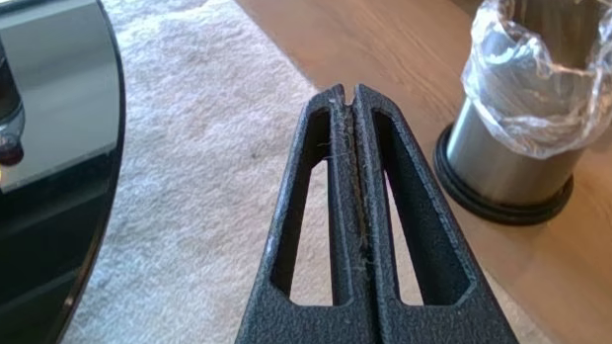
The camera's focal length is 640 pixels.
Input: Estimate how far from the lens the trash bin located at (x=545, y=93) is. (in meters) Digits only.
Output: 0.812
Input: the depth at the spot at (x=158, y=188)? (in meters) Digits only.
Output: 1.014
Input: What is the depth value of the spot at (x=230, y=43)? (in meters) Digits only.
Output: 1.259
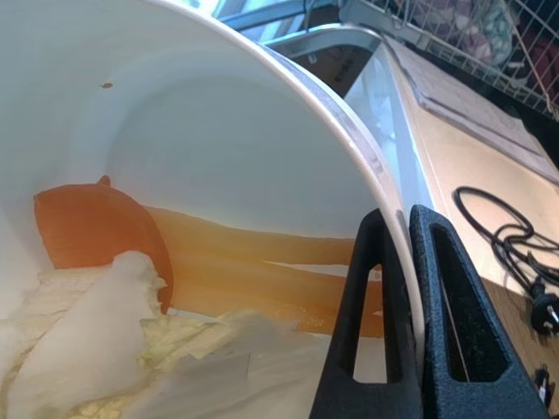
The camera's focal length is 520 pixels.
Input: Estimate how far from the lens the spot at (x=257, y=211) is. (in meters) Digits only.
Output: 0.155
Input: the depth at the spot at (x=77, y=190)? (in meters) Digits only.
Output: 0.156
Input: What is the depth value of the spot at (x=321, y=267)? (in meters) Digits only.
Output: 0.144
